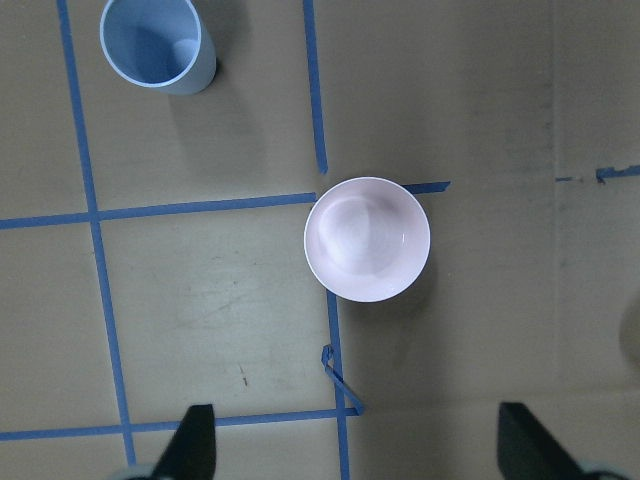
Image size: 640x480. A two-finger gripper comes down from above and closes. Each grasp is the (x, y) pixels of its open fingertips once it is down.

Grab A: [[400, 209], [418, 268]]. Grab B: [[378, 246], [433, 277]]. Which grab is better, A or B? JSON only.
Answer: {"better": "B", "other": "finger_hits_object"}

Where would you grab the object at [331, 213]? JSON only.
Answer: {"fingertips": [[378, 237], [440, 241]]}

